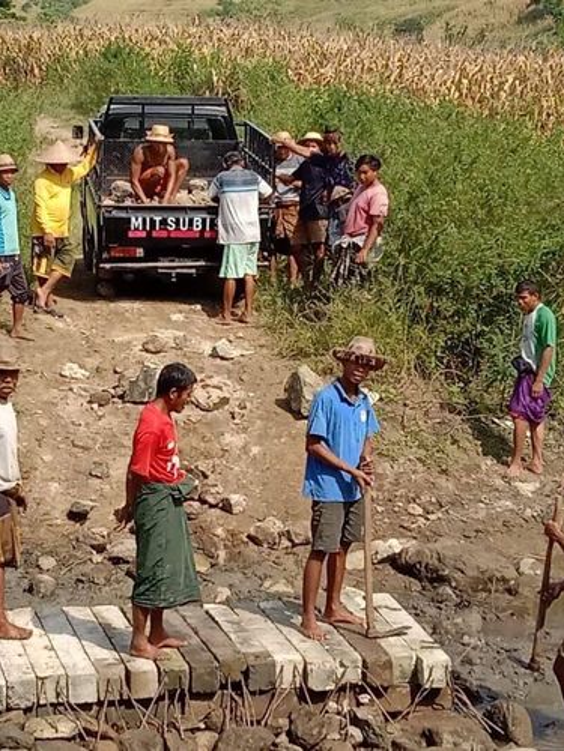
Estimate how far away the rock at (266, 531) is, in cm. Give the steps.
Edges: (248, 532), (285, 532)
Real span ≈ 26.6 cm
Span in pixels = 285 - 248 = 37 px
Focal length ≈ 1370 px
Depth = focal length * real span / span in pixels = 1370 * 26.6 / 37 = 984.9 cm
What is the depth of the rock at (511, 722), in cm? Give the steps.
Edges: (488, 705), (533, 743)
Real span ≈ 31.6 cm
Span in pixels = sqrt((533 - 488)^2 + (743 - 705)^2) = 59 px
Depth = focal length * real span / span in pixels = 1370 * 31.6 / 59 = 733.8 cm
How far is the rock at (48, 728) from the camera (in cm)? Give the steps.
Edges: (24, 728), (80, 726)
Real span ≈ 28.8 cm
Span in pixels = sqrt((80 - 24)^2 + (728 - 726)^2) = 56 px
Depth = focal length * real span / span in pixels = 1370 * 28.8 / 56 = 704.6 cm
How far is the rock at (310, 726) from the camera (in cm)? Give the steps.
Edges: (288, 729), (340, 729)
Real span ≈ 27.0 cm
Span in pixels = 340 - 288 = 52 px
Depth = focal length * real span / span in pixels = 1370 * 27.0 / 52 = 711.3 cm
